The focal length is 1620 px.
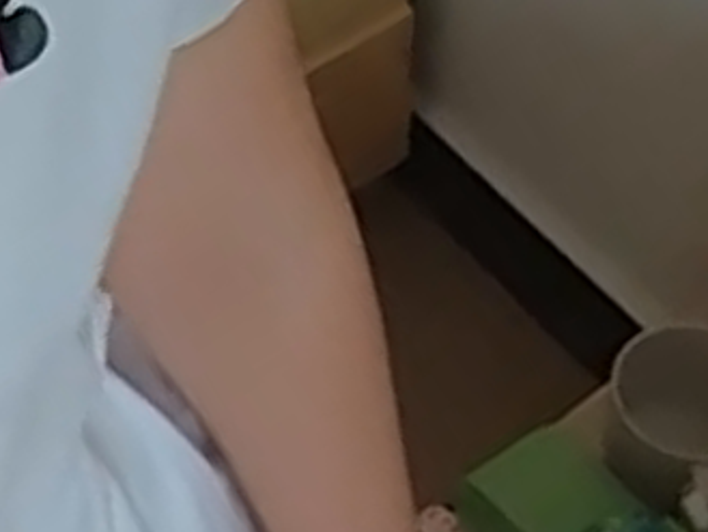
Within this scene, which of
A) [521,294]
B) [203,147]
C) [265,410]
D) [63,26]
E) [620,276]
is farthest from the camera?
[521,294]

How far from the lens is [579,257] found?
137.5cm

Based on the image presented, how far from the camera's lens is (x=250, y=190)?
0.415 meters

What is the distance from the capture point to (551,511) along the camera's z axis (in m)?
0.915

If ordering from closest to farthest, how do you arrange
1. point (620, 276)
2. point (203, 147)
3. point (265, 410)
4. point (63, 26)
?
1. point (63, 26)
2. point (203, 147)
3. point (265, 410)
4. point (620, 276)

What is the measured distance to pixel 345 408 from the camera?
0.469 meters

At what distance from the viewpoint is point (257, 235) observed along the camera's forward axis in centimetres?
42.4

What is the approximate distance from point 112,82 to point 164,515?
7.43 inches

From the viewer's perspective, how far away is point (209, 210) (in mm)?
417

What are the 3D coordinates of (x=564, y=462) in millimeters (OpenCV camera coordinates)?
(122, 114, 936)

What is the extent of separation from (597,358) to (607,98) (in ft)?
1.104

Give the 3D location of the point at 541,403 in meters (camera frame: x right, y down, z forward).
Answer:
(0.178, 0.131, 1.532)

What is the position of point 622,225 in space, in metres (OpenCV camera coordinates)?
(0.214, -0.032, 1.283)

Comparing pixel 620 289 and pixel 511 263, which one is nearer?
pixel 620 289

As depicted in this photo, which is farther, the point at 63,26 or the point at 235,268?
the point at 235,268

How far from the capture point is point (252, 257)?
428mm

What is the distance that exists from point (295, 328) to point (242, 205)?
4.6 cm

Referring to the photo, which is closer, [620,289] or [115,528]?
[115,528]

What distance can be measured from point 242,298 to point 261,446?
0.198 ft

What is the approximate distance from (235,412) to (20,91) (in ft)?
0.643

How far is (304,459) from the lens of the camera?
47.8cm

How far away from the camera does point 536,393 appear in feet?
5.048

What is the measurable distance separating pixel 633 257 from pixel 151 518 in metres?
0.881
